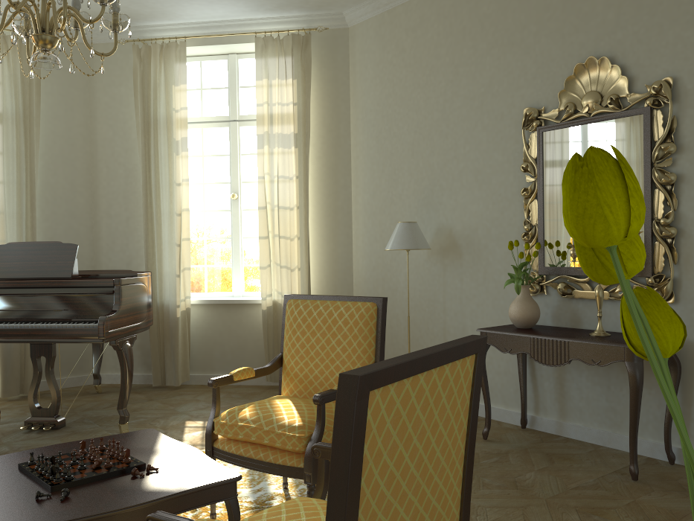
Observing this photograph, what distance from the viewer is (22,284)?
15.7 ft

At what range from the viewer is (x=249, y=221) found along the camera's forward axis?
22.6 feet

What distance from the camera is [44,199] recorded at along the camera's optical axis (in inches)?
254

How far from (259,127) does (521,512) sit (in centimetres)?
432

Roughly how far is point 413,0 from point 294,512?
4.90m

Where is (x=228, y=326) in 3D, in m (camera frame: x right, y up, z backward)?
(-1.19, -0.66, -6.61)

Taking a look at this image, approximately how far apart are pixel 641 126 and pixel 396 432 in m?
3.39

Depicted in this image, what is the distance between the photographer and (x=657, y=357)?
0.38m

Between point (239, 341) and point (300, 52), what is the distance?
9.48 feet

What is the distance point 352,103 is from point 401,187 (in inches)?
43.5

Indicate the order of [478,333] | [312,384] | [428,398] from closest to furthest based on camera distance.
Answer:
[428,398] → [312,384] → [478,333]

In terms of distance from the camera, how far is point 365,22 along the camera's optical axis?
623 centimetres

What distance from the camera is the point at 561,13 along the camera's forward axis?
181 inches

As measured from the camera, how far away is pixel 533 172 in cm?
474

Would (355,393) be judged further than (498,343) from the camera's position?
No

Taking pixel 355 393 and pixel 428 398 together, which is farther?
pixel 428 398

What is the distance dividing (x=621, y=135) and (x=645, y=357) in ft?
13.7

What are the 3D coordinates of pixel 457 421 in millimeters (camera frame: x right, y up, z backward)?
(291, -424, -1739)

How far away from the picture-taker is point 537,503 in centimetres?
343

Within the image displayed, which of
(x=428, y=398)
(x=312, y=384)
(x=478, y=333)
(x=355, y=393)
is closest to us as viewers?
(x=355, y=393)

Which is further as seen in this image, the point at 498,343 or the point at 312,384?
the point at 498,343

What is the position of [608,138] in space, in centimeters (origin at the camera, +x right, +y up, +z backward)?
(169, 79, -429)

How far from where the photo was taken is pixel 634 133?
416cm
